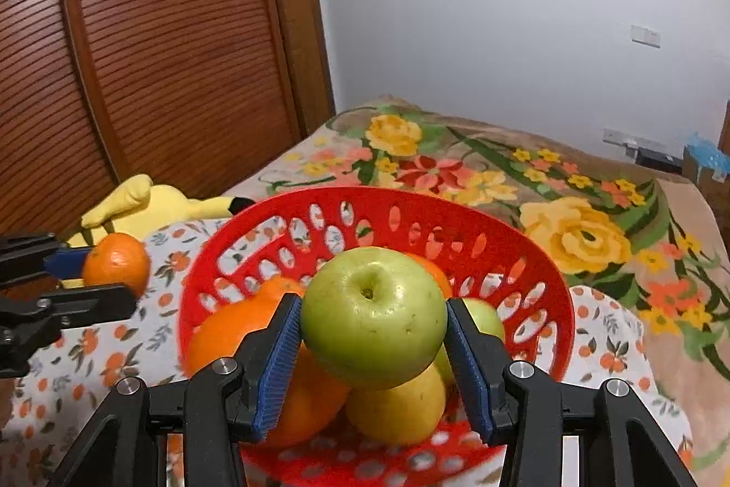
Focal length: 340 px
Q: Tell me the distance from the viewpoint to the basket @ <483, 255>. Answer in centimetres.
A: 24.9 centimetres
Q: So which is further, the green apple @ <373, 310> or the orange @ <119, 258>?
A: the orange
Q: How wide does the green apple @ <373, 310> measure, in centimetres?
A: 4.6 centimetres
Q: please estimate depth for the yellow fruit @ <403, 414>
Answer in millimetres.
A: 155 millimetres
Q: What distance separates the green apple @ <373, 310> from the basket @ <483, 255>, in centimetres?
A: 17.5 centimetres
